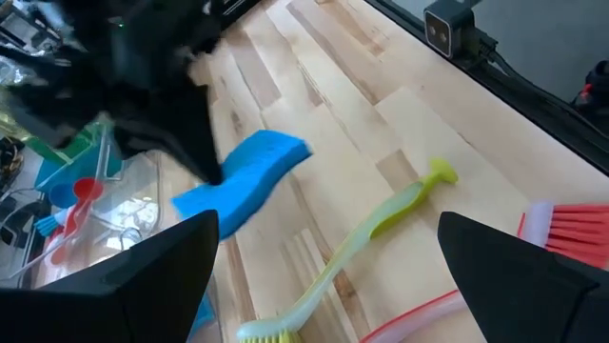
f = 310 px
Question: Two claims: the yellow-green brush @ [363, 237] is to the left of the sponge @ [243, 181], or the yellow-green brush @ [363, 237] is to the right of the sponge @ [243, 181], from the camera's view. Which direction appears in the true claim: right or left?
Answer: right

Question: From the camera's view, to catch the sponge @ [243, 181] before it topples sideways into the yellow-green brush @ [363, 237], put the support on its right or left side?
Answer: right

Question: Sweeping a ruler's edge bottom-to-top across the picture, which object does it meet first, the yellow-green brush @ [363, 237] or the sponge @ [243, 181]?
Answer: the yellow-green brush

